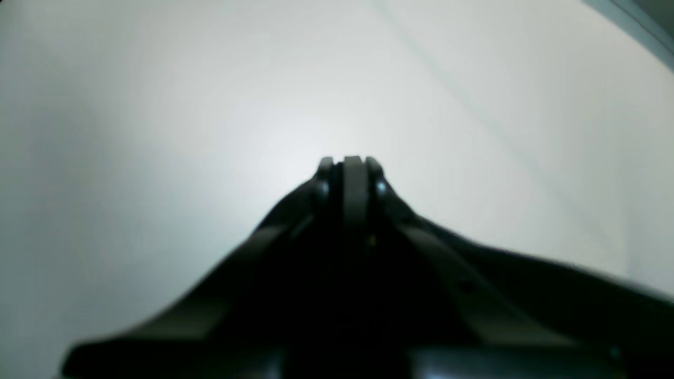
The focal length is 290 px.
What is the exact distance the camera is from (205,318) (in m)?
0.05
